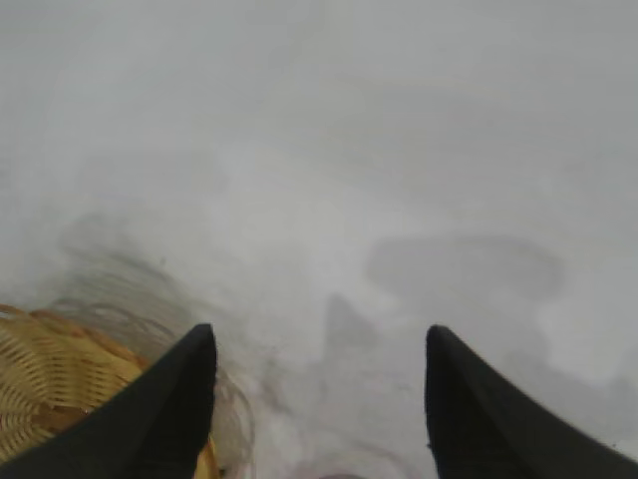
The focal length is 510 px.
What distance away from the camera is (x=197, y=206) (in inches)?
10.71

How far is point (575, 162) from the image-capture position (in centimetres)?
22.7

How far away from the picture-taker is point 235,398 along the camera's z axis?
0.24m

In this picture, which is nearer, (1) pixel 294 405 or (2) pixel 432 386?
(2) pixel 432 386

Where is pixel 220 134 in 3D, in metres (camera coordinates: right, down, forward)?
(-0.055, -0.051, 0.278)

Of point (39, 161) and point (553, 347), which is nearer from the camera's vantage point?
point (553, 347)

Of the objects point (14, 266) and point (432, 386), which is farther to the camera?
point (14, 266)

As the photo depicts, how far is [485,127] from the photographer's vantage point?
24.0 centimetres

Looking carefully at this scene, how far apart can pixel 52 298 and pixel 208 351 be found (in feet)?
0.70

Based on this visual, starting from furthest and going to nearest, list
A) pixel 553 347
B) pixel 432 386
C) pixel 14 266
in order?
1. pixel 14 266
2. pixel 553 347
3. pixel 432 386

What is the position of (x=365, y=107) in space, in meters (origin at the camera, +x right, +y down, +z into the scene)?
(0.022, -0.062, 0.259)

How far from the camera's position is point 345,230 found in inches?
9.75

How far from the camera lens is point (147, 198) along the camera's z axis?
28.2cm

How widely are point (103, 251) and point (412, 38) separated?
19.9 cm

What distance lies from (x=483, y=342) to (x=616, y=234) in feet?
0.23

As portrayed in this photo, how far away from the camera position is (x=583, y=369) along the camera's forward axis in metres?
0.21

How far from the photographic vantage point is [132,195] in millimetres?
285

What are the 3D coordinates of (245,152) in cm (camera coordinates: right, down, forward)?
(-4.1, -4.1, 27.2)

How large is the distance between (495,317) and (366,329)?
57mm

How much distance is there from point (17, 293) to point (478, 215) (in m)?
0.25

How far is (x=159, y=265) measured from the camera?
270mm

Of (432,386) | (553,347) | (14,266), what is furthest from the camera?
(14,266)

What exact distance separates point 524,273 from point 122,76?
24.7cm
